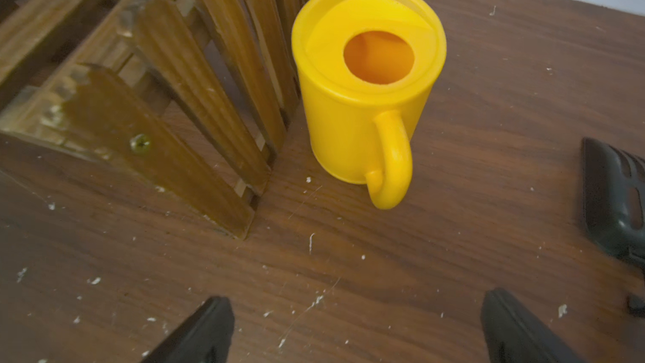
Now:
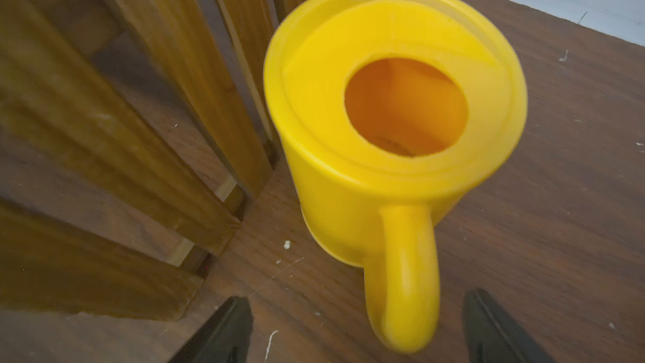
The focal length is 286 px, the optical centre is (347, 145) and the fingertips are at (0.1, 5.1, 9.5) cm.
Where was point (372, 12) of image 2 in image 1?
[350, 5]
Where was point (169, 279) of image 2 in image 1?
[239, 205]
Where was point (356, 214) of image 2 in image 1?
[359, 125]
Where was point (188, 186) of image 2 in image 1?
[245, 138]
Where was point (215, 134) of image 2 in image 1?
[256, 102]
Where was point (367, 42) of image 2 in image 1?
[350, 24]
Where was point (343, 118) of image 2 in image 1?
[345, 68]
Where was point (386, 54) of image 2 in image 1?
[363, 29]
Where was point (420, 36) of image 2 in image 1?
[383, 15]
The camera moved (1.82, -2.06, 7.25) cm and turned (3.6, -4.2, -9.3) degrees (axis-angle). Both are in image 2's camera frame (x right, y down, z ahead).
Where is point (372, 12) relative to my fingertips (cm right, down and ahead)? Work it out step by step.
In image 1: (350, 5)
Lens distortion: small
Without the rotation = (350, 5) rotated by (-3.6, 4.2, 9.3) degrees = (391, 30)
Shift in x = 391 - 372 = 19 px
Pixels from centre = 391 - 347 = 44 px
Depth = (focal length * move right - pixels from centre * move ahead) / shift = (286 * 1.82 - 44 * 7.25) / 19 = (520.52 - 319) / 19 = 201.52 / 19 = 10.6 cm
Right of the camera: about 0.9 cm
Down from the camera: about -4.6 cm
Offset = (right, down, depth) - fingertips = (0.9, -4.6, 10.6) - (0.1, 5.1, 9.5) = (0.8, -9.7, 1.1) cm
Is that point where the fingertips would close? no
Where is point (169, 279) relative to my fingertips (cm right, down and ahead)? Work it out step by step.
In image 1: (239, 205)
Lens distortion: small
Without the rotation = (239, 205) rotated by (-3.6, 4.2, 9.3) degrees = (252, 206)
Shift in x = 252 - 169 = 83 px
Pixels from centre = 252 - 347 = -95 px
Depth = (focal length * move right - pixels from centre * move ahead) / shift = (286 * 1.82 - (-95) * 7.25) / 83 = (520.52 - (-688.75)) / 83 = 1209.27 / 83 = 14.6 cm
Right of the camera: about -9.2 cm
Down from the camera: about 6.4 cm
Offset = (right, down, depth) - fingertips = (-9.2, 6.4, 14.6) - (0.1, 5.1, 9.5) = (-9.3, 1.3, 5.1) cm
Is that point where the fingertips would close? no
